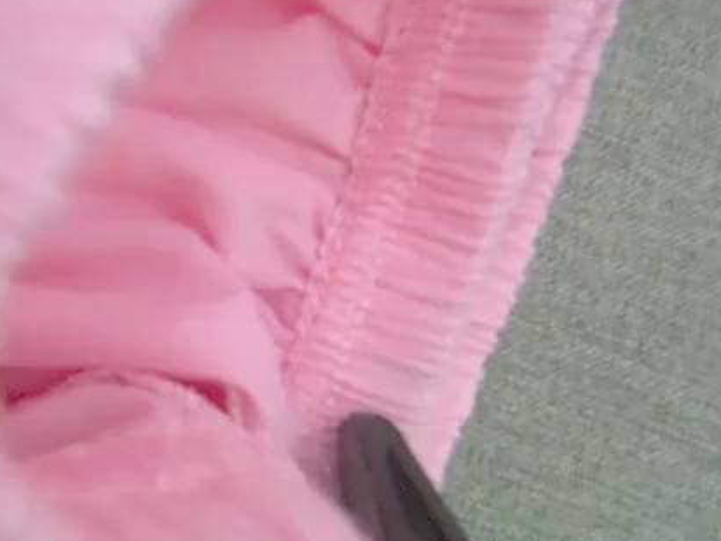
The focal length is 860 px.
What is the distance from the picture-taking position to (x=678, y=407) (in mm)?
125

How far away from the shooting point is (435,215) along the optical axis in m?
0.116

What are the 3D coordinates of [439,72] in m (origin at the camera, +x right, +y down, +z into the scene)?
(0.009, -0.025, 0.115)

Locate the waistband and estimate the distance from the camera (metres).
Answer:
(437, 79), 0.116 metres

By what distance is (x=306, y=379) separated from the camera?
4.18 inches

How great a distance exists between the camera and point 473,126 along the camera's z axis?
116mm

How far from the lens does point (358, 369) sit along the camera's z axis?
0.110 m

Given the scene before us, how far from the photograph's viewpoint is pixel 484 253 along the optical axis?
0.117 meters

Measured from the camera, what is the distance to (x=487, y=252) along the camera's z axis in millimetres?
118

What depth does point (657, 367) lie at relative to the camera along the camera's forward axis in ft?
0.415
